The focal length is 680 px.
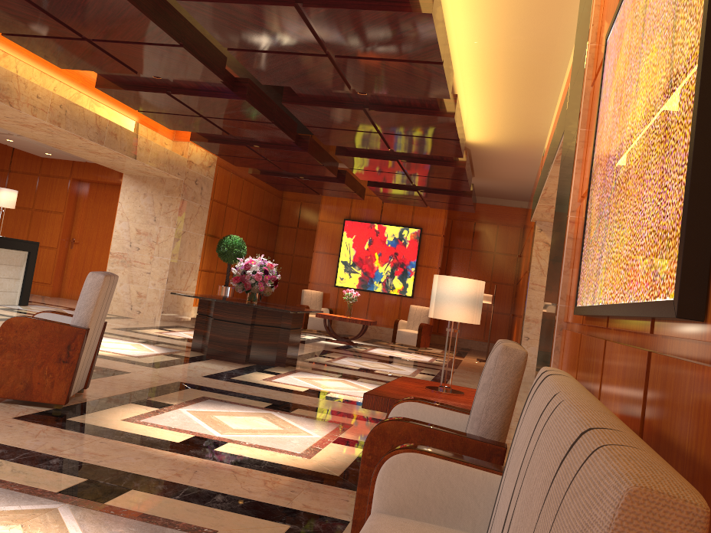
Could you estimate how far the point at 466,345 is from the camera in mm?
18590

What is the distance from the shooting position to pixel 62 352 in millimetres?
4660

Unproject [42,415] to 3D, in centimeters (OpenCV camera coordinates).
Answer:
(-204, 97, 446)

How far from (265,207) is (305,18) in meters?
13.1

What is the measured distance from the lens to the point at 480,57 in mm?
8326

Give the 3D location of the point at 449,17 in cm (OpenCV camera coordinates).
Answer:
(102, -271, 728)

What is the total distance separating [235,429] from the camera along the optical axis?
4888 mm

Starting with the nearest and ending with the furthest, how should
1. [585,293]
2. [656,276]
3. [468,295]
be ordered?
[656,276]
[585,293]
[468,295]

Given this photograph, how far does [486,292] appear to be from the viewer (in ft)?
60.8

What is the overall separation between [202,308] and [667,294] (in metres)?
7.95

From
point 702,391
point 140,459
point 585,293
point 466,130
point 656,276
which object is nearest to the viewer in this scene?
point 702,391

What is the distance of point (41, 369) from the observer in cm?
464

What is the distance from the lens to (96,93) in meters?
10.5

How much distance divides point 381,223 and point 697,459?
51.4 ft

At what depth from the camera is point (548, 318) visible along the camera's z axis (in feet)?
16.5

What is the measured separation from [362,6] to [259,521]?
386 centimetres

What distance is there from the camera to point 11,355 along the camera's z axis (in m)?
4.61

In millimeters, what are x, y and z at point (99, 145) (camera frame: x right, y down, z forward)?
(-3919, -1857, 10278)

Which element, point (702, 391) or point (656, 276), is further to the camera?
point (656, 276)

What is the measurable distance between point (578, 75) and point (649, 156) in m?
3.30

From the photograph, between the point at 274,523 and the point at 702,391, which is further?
the point at 274,523

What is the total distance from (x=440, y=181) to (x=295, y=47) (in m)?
6.32

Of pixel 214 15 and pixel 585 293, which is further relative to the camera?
pixel 214 15
